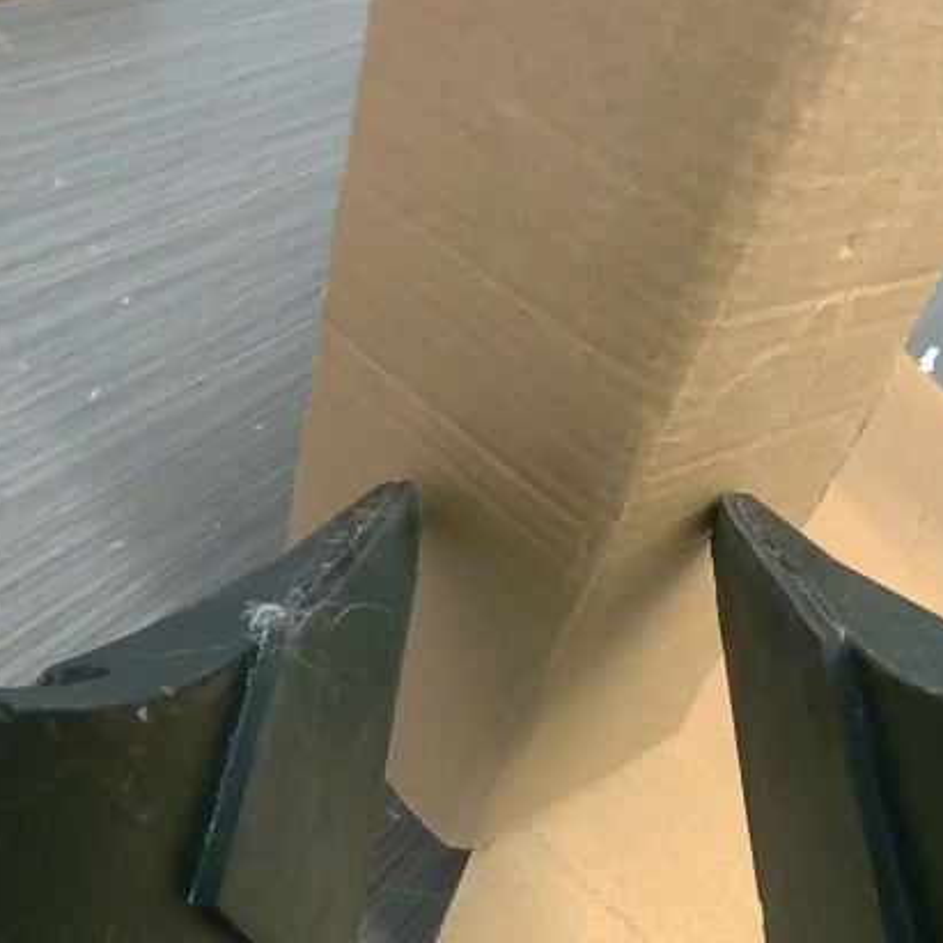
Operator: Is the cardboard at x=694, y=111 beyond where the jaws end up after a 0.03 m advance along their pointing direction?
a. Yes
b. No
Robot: b
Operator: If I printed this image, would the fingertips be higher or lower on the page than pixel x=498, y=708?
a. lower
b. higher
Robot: b
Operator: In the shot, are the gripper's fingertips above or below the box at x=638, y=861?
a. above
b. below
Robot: a
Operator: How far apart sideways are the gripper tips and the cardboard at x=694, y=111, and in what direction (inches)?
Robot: right: 0.7 in
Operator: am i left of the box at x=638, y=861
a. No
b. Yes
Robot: b
